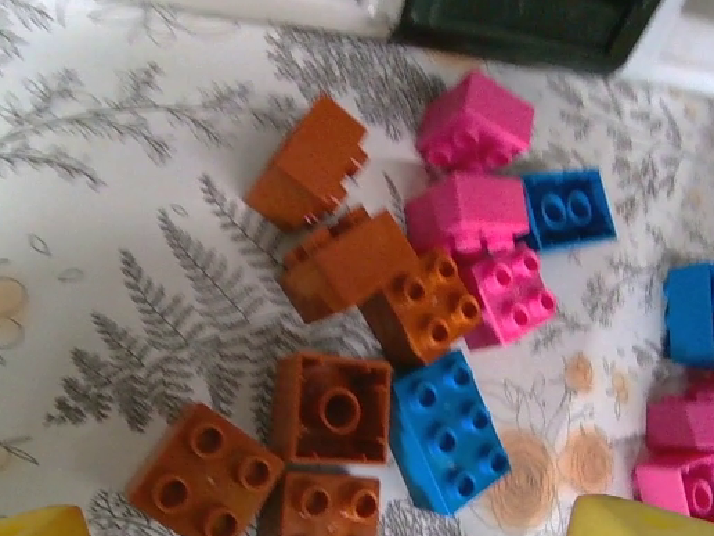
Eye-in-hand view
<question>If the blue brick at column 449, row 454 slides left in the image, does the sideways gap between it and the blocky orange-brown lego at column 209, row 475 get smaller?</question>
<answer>yes</answer>
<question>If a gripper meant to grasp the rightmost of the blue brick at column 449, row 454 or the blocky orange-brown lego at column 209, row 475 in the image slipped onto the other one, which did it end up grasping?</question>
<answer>the blocky orange-brown lego</answer>
